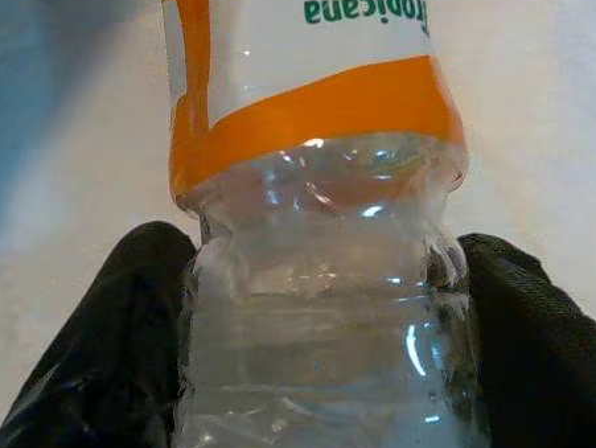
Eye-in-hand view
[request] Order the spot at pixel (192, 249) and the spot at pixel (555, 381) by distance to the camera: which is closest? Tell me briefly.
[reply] Should be the spot at pixel (555, 381).
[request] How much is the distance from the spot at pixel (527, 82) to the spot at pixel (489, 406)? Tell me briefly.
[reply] Estimated: 3.9 inches.
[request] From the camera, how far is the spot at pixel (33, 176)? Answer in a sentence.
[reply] That's 4.7 inches.
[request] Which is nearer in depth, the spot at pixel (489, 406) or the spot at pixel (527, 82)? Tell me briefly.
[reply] the spot at pixel (489, 406)
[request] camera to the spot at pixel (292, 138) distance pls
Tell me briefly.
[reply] Close to 2.8 inches.
